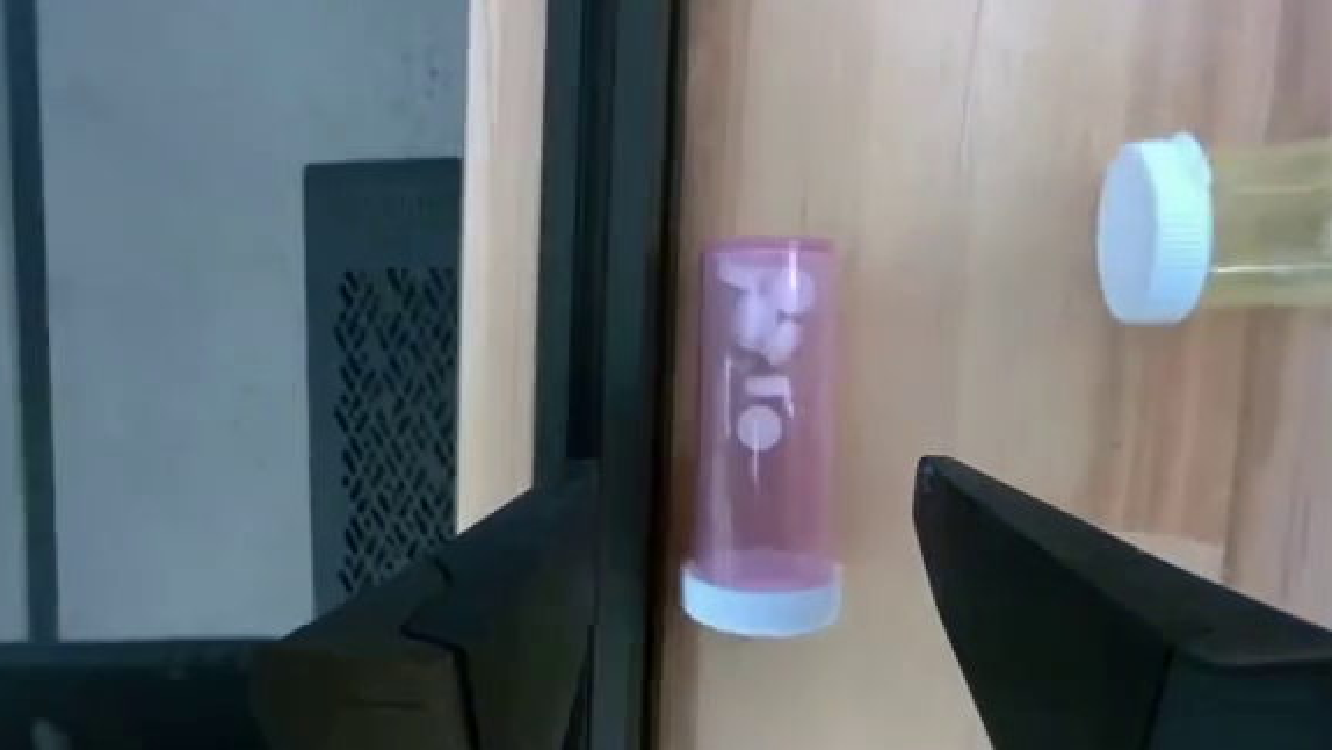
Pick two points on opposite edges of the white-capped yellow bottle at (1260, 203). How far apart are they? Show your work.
Physical size ≈ 2.5 cm
Edges: (1260, 149), (1260, 305)
Size in pixels = 305 - 149 = 156 px
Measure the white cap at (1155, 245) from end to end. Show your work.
Physical size ≈ 2.6 cm
Edges: (1155, 140), (1155, 323)
Size in pixels = 323 - 140 = 183 px
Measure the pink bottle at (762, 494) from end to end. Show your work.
Physical size ≈ 6.9 cm
Edges: (762, 240), (762, 635)
Size in pixels = 635 - 240 = 395 px
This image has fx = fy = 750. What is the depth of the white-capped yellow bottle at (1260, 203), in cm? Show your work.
Distance = focal length · physical size / size in pixels = 750 · 2.5 / 156 = 12.0 cm
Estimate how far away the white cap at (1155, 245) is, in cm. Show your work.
Distance = focal length · physical size / size in pixels = 750 · 2.6 / 183 = 10.7 cm
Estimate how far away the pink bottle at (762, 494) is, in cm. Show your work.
Distance = focal length · physical size / size in pixels = 750 · 6.9 / 395 = 13.1 cm
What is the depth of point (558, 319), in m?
0.13
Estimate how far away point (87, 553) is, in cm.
140.9
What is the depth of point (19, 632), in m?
1.47
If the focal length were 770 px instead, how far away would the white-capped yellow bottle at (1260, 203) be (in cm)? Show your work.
Distance = focal length · physical size / size in pixels = 770 · 2.5 / 156 = 12.3 cm
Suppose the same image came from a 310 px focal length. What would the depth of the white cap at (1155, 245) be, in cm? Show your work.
Distance = focal length · physical size / size in pixels = 310 · 2.6 / 183 = 4.4 cm
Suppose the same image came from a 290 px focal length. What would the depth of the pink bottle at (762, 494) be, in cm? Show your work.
Distance = focal length · physical size / size in pixels = 290 · 6.9 / 395 = 5.1 cm
